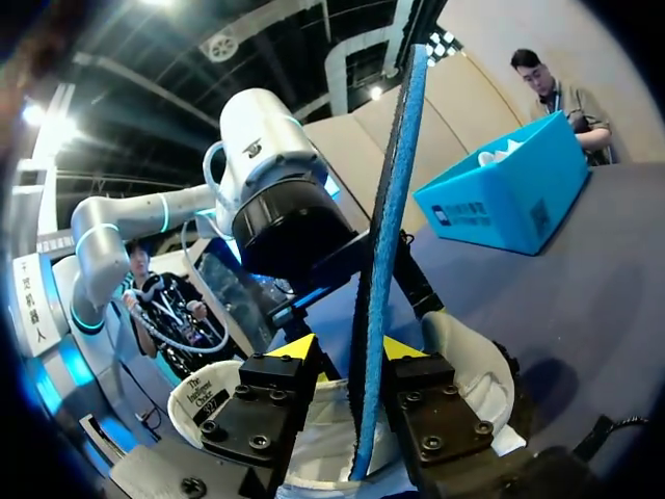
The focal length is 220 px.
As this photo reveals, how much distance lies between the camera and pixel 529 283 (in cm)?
20.1

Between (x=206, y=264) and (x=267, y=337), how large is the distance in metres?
1.107

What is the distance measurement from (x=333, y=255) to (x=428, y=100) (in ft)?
8.350

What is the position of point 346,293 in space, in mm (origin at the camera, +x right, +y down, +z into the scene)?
(-3, 123, 700)

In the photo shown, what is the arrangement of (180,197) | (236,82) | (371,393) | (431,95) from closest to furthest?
1. (371,393)
2. (180,197)
3. (431,95)
4. (236,82)

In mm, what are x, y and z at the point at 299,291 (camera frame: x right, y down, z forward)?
(-41, 31, 182)

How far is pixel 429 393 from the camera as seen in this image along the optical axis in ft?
0.218

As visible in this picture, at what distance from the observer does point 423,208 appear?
54.1cm

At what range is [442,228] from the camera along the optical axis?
508 millimetres

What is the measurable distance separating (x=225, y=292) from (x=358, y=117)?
243.5 centimetres

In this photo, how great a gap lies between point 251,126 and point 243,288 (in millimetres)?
2356

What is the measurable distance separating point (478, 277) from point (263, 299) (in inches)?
89.75

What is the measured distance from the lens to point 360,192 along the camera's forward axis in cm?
182.9

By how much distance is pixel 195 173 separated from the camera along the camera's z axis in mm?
3897

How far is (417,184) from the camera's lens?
6.898 ft

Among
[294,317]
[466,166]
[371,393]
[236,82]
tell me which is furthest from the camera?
[236,82]

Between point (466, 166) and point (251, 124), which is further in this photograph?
point (466, 166)

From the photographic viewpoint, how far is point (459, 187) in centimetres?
32.5

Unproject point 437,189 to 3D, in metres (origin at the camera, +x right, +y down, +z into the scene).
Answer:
(0.185, -0.135, 0.407)

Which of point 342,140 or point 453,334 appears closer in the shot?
point 453,334

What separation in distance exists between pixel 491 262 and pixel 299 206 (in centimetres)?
32.4

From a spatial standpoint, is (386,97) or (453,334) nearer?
(453,334)

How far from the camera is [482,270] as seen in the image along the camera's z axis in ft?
0.993
